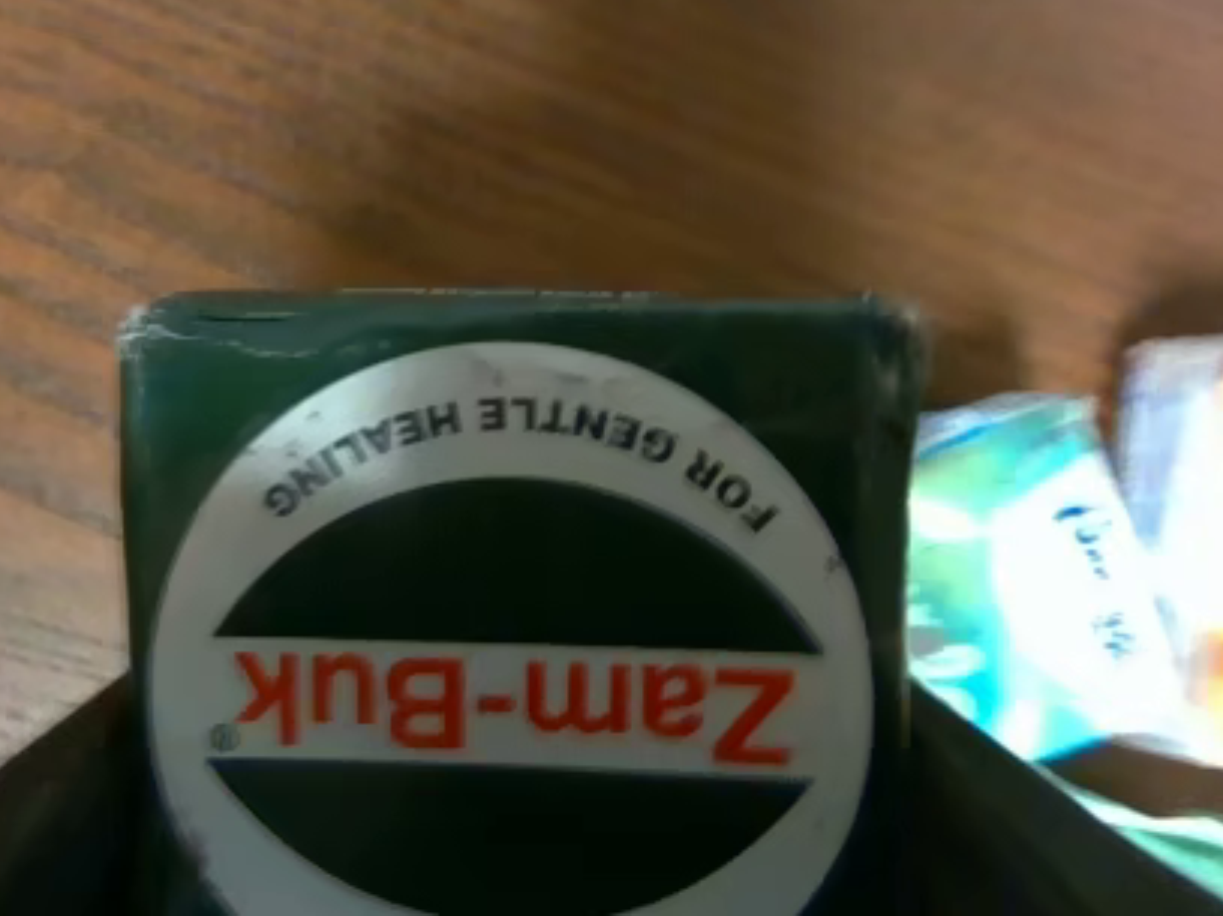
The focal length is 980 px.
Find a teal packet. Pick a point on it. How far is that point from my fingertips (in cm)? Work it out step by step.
Where the fingertips would meet: pixel (485, 723), depth: about 9.5 cm
Teal packet: pixel (1038, 635), depth: about 14.5 cm
Forward = object depth - fingertip depth = 14.5 - 9.5 = 5.0 cm
Right of the fingertips: about 8.2 cm
Down from the fingertips: about 0.5 cm
Total distance = sqrt(forward^2 + right^2 + down^2) = sqrt(5.0^2 + 8.2^2 + 0.5^2) = 9.6 cm
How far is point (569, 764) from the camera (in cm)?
7.5
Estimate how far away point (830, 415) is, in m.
0.07
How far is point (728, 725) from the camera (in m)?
0.07
